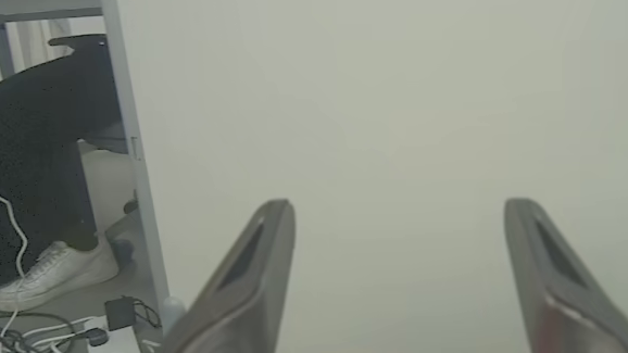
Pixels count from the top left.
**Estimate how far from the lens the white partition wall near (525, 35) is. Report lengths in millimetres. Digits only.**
600

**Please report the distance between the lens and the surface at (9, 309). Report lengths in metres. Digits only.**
1.511

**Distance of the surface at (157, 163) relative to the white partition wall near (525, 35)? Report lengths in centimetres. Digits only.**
55.9

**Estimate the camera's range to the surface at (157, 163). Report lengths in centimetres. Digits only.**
84.9

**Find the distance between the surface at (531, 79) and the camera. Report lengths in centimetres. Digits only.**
61.1

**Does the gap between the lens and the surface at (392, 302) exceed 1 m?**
Nope.

